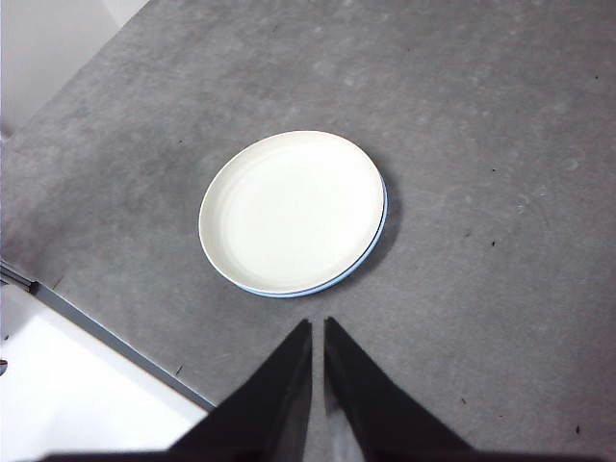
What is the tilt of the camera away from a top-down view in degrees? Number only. 35
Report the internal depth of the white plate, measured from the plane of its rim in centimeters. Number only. 2.2
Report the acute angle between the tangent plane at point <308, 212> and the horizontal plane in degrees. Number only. 1
